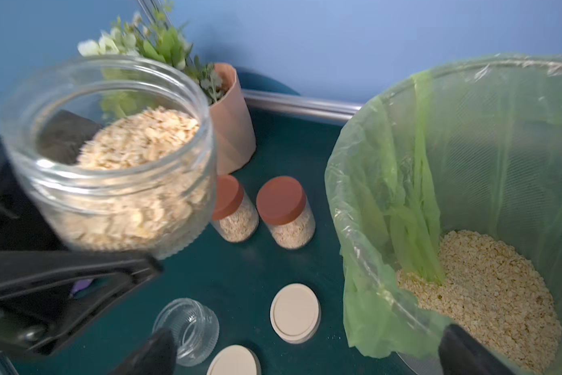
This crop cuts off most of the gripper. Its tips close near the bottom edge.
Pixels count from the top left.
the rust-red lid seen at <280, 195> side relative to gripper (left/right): left
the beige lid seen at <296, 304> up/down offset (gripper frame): 26.5 centimeters down
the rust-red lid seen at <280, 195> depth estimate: 45.2 centimeters
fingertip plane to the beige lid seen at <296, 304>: 25.3 centimeters
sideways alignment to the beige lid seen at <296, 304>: 1.0 centimeters to the left
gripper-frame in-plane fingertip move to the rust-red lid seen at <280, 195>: 3.8 centimeters to the left / 12.3 centimeters down
